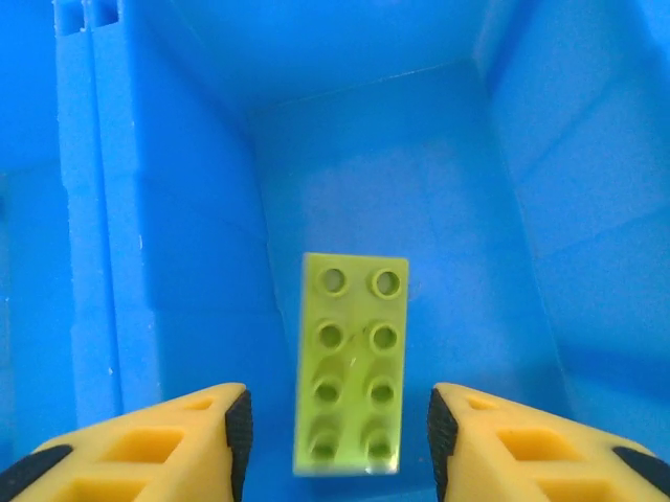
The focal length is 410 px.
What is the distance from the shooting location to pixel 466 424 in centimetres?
7.1

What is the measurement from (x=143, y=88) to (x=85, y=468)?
100mm

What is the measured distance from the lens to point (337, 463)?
0.113m

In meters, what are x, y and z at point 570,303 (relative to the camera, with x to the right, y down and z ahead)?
(0.094, 0.023, 0.166)

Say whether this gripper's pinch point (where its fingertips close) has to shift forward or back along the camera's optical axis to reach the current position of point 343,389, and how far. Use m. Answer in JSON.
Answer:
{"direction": "forward", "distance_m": 0.021}

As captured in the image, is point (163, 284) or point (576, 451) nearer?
point (576, 451)

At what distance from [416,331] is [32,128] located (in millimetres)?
212

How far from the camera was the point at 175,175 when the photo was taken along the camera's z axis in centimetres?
12.7

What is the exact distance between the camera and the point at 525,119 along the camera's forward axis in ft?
0.571

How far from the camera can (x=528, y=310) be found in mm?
191

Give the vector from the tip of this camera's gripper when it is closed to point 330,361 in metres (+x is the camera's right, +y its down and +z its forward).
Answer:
(-0.003, -0.003, 0.021)

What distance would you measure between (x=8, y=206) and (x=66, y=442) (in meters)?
0.227

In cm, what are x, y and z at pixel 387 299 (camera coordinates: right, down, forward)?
(1.3, 1.4, 11.4)

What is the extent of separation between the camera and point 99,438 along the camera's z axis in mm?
65

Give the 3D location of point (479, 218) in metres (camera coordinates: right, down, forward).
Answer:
(0.069, -0.015, 0.201)

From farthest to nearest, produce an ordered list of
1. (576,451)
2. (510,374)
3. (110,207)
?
(510,374) > (110,207) > (576,451)

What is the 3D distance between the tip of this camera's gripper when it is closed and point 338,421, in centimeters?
2.5

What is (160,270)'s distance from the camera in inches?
4.25

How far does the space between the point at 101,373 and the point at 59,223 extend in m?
0.167

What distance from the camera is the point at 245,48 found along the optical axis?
0.584 feet

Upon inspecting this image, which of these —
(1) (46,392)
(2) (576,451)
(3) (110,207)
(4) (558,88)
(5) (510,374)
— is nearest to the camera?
(2) (576,451)

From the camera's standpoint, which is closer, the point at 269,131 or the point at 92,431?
the point at 92,431

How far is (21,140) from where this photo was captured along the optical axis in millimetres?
206

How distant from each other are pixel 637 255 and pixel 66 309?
257mm

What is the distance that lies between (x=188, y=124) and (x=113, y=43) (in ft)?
0.112

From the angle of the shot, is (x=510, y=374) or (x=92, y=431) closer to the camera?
(x=92, y=431)

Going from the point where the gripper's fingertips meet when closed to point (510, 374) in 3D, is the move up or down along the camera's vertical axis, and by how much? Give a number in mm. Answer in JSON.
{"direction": "down", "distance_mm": 24}
